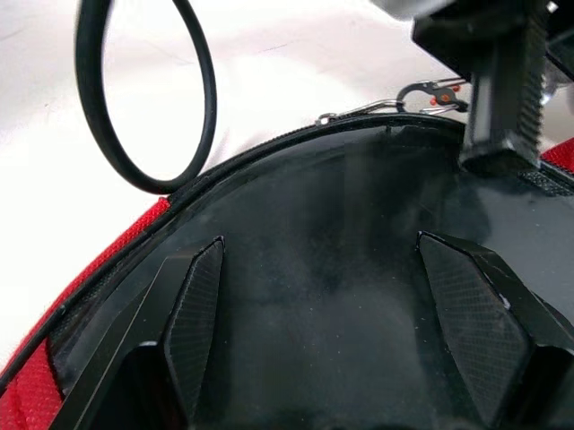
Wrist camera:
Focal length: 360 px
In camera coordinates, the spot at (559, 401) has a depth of 2.3 inches.
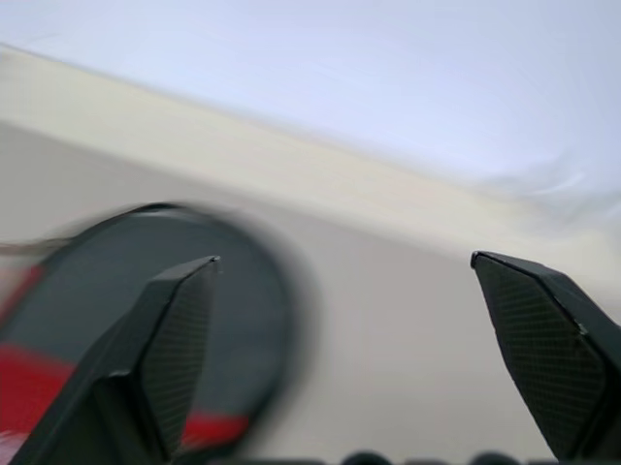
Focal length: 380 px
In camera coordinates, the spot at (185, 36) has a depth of 19.0 inches.
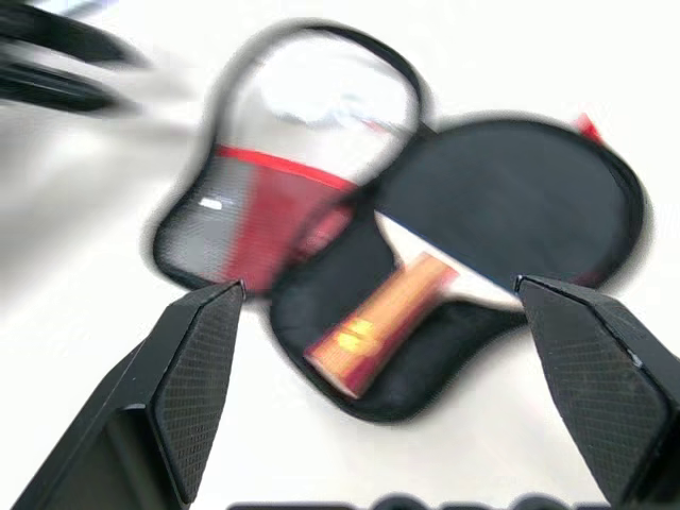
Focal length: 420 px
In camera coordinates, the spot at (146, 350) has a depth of 2.7 inches.
